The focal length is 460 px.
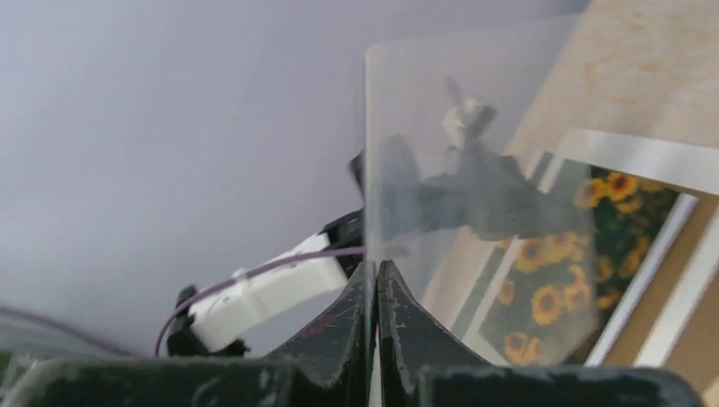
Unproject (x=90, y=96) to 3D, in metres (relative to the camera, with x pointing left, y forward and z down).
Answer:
(0.407, 0.724, -0.162)

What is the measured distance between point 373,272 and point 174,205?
0.759 meters

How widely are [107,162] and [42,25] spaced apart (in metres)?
0.211

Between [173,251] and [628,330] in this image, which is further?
[173,251]

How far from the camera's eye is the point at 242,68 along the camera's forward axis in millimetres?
752

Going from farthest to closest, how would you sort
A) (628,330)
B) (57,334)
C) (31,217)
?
(57,334) → (31,217) → (628,330)

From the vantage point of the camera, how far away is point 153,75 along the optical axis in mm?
730

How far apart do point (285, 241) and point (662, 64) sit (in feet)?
2.197

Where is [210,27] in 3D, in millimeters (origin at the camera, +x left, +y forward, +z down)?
(226, 720, -270)

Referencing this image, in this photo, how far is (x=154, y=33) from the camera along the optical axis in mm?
708

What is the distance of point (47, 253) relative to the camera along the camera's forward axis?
2.629ft

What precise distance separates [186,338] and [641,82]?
658 millimetres

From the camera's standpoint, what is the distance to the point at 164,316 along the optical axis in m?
0.889

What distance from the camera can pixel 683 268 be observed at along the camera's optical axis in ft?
1.522

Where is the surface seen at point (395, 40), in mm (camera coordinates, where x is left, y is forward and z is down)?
(-62, 780, -277)

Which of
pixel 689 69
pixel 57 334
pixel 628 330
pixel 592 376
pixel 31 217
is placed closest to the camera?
pixel 592 376

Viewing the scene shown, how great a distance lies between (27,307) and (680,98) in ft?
3.468

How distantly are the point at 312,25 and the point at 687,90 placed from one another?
543 millimetres

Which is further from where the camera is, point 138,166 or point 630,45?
point 138,166

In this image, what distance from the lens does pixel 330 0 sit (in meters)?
0.738

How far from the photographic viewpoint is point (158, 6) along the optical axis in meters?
0.696

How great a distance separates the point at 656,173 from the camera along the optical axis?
53.1 centimetres
